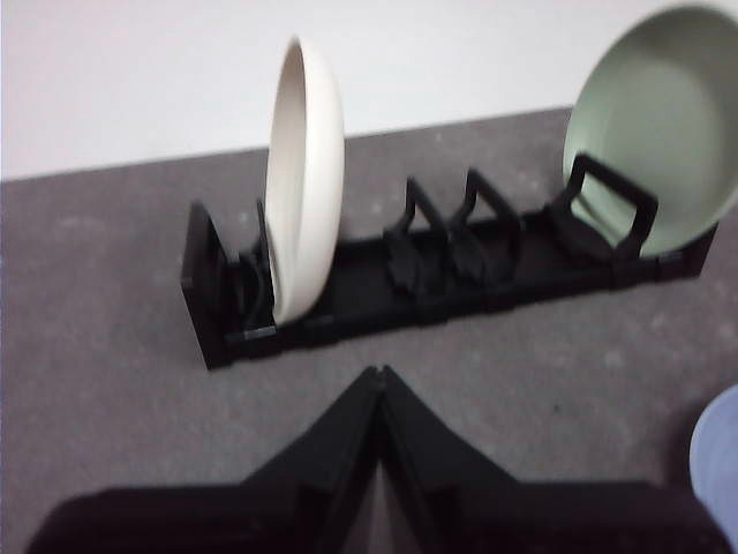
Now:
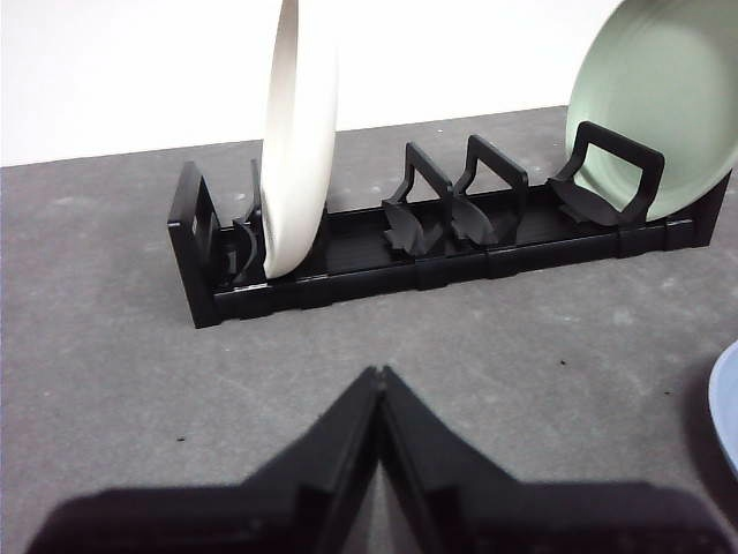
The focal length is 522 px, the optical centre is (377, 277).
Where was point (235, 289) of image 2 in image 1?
[245, 332]
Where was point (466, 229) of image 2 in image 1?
[466, 264]
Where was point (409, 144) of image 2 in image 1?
[411, 180]
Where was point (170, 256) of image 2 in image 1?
[178, 290]
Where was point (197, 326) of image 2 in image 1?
[209, 368]
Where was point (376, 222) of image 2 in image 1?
[378, 250]
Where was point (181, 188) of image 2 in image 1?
[191, 234]
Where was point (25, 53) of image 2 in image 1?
[23, 69]
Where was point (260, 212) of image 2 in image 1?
[266, 250]
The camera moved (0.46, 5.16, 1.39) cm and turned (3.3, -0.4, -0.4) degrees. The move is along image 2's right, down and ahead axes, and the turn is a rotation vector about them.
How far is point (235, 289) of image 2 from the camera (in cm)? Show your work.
Same point in image 1: (245, 332)
Lens distortion: small
With the camera's turn undone = (245, 332) rotated by (-3.3, 0.4, 0.4) degrees = (247, 362)
Disparity in y = 362 - 289 = 73 px
Pixels from centre = 362 - 277 = 85 px
Depth = (focal length · move down - pixels from centre · move ahead) / disparity = (522 · 5.16 - 85 · 1.39) / 73 = (2693.52 - 118.15) / 73 = 2575.37 / 73 = 35.3 cm
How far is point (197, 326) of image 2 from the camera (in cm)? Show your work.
Same point in image 1: (209, 368)
Lens distortion: small
With the camera's turn undone = (209, 368) rotated by (-3.3, 0.4, 0.4) degrees = (210, 398)
Disparity in y = 398 - 326 = 72 px
Pixels from centre = 398 - 277 = 121 px
Depth = (focal length · move down - pixels from centre · move ahead) / disparity = (522 · 5.16 - 121 · 1.39) / 72 = (2693.52 - 168.19) / 72 = 2525.33 / 72 = 35.1 cm
